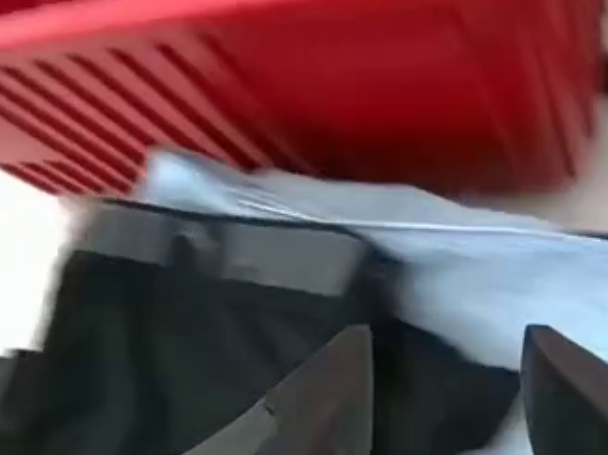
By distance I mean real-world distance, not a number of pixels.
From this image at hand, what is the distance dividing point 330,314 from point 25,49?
0.201 meters

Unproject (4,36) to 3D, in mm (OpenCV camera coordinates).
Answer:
(-147, -95, 326)

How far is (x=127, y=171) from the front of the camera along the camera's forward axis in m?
0.495

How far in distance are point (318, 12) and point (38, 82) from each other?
211mm

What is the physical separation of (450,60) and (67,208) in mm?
467

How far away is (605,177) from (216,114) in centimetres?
23.5

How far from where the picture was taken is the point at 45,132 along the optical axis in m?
0.450

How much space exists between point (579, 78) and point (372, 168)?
13.6 cm

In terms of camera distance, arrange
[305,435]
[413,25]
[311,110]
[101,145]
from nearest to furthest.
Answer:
[305,435] < [413,25] < [311,110] < [101,145]

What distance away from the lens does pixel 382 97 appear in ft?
0.975

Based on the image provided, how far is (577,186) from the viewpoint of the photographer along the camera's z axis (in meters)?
0.357

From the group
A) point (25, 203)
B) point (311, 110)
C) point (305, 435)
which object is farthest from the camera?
point (25, 203)

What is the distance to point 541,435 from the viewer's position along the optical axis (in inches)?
3.68

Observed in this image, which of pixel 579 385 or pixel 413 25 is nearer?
pixel 579 385

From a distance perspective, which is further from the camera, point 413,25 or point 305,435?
point 413,25

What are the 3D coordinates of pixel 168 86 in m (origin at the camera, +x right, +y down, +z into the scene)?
(-0.070, -0.075, 0.337)

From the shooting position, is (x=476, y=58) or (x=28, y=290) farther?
(x=28, y=290)

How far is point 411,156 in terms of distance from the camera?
355 millimetres

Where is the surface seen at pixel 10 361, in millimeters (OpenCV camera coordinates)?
(-160, 74, 353)

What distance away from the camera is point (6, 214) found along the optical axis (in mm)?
663

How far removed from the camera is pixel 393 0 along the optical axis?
8.24 inches

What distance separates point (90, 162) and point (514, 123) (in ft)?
1.090

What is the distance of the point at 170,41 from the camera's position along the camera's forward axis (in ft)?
0.944
